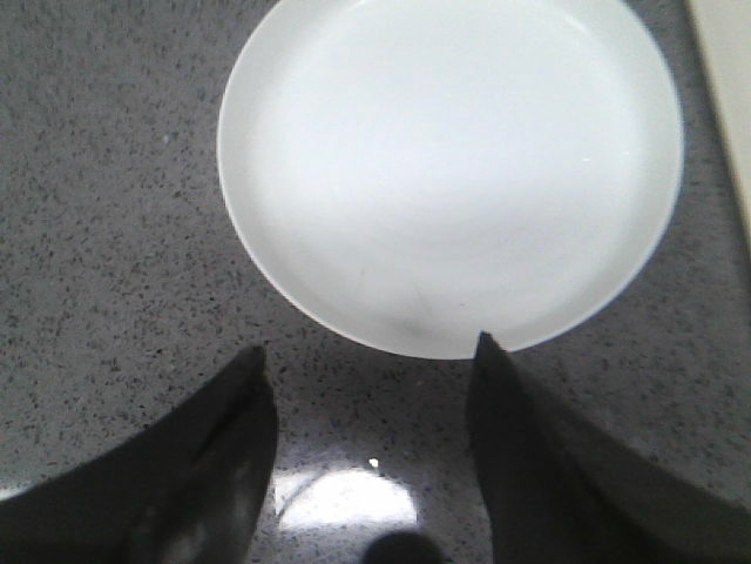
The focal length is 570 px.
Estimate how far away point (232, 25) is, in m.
0.28
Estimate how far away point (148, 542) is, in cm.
6.5
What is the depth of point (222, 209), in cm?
25.9
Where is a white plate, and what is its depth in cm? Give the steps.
Position in the image: (447, 170)
Edges: (221, 179), (678, 179)
Size in the image = 678 − 221 = 457 px
Physical size ≈ 18.0 cm
Distance = focal length × physical size / size in the image = 570 × 18.0 / 457 = 22.5 cm
